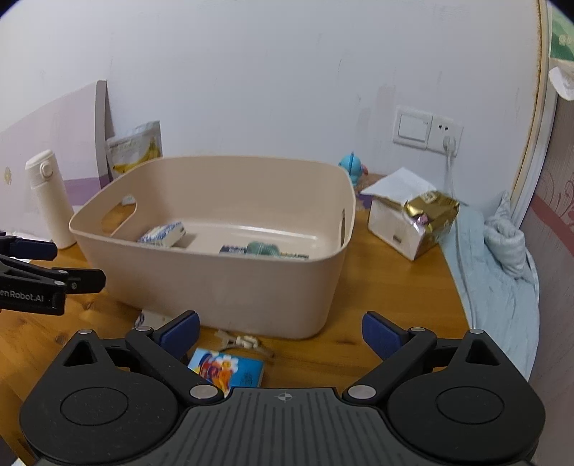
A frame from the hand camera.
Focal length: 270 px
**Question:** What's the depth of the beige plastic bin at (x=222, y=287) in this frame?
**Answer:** 20.2 cm.

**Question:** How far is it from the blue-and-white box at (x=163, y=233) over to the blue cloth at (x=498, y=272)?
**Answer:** 61.6 cm.

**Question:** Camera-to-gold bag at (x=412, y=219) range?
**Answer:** 33.9 cm.

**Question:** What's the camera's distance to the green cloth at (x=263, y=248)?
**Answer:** 29.5 cm.

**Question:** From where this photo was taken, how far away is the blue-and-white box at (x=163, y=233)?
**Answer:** 33.4 cm.

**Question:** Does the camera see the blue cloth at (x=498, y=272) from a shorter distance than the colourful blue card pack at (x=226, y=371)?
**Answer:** No.

